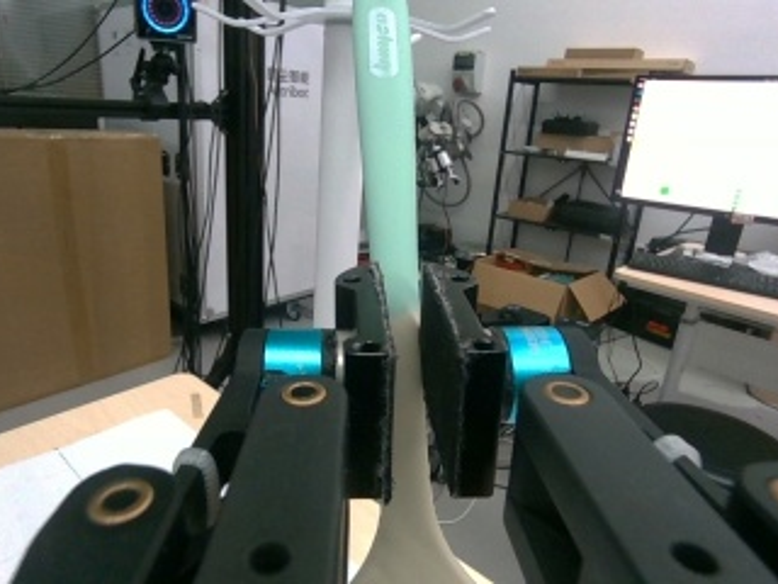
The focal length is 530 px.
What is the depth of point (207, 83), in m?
1.79
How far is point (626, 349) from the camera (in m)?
2.35
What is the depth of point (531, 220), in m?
2.82
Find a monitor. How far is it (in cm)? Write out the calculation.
Location: (742, 144)
Edge pixels: (739, 76), (739, 237)
Span in the image = 237 - 76 = 161 px
Real span ≈ 41.4 cm
Depth = focal length · real span / span in the image = 530 · 41.4 / 161 = 136.3 cm
